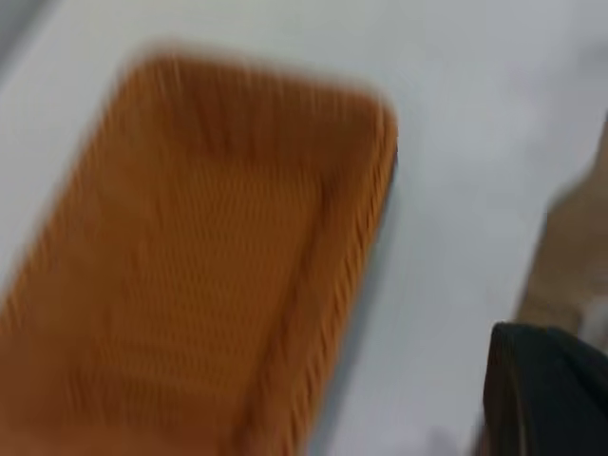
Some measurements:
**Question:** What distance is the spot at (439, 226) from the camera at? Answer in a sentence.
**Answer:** Measured from the camera, the spot at (439, 226) is 50.9 centimeters away.

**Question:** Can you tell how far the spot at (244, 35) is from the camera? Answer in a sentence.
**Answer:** The camera sees the spot at (244, 35) at a depth of 61.2 centimeters.

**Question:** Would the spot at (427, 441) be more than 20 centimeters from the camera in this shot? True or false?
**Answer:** true

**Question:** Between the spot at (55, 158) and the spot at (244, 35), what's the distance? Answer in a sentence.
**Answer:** A straight line from the spot at (55, 158) to the spot at (244, 35) would be 22.7 centimeters long.

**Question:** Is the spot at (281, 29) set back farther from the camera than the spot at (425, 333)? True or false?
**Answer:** true

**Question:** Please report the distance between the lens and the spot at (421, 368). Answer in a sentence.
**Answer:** From the viewpoint of this photo, the spot at (421, 368) is 46.5 centimeters away.

